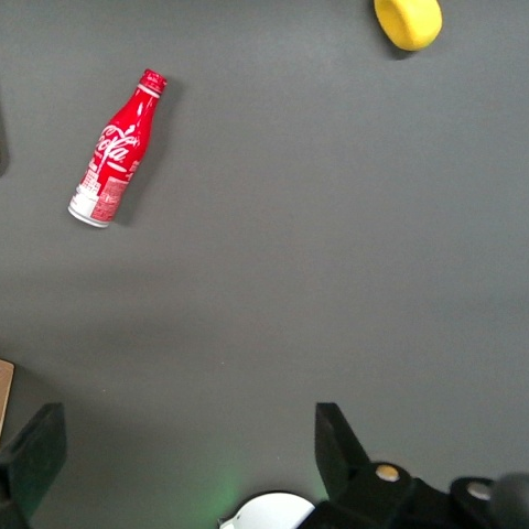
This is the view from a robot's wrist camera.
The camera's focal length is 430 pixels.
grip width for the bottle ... 4.9 cm
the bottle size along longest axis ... 18.5 cm
